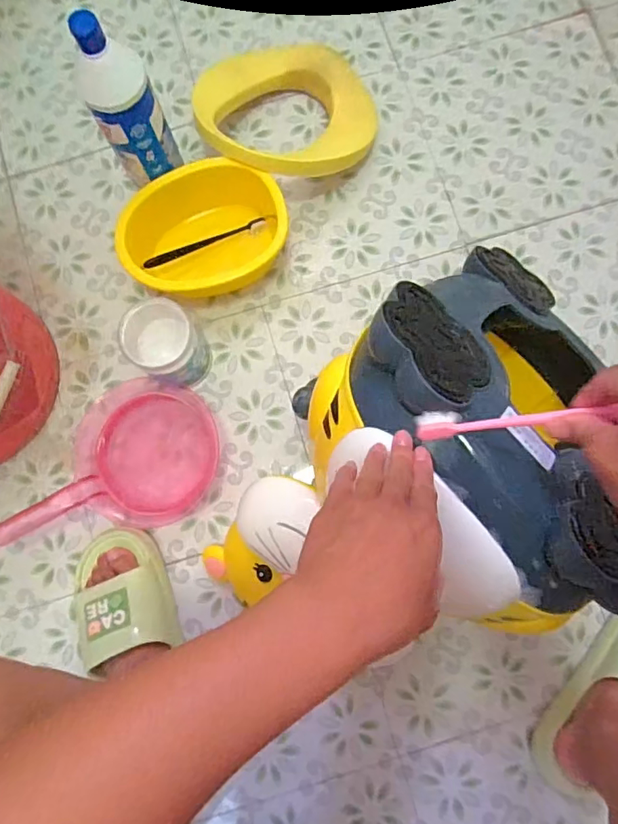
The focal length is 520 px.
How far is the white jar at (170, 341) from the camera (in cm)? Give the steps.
Edge pixels: (118, 341), (206, 341)
Physical size: about 10.8 cm
Apparent size = 206 - 118 = 88 px
Distance = focal length * physical size / apparent size = 520 * 10.8 / 88 = 63.8 cm
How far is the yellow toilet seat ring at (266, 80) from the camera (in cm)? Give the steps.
Edge pixels: (192, 110), (377, 111)
Physical size: about 25.1 cm
Apparent size = sqrt((377 - 192)^2 + (111 - 110)^2) = 185 px
Distance = focal length * physical size / apparent size = 520 * 25.1 / 185 = 70.6 cm
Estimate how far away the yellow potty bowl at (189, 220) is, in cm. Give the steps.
Edge pixels: (114, 230), (289, 230)
Physical size: about 22.6 cm
Apparent size = 289 - 114 = 175 px
Distance = focal length * physical size / apparent size = 520 * 22.6 / 175 = 67.2 cm
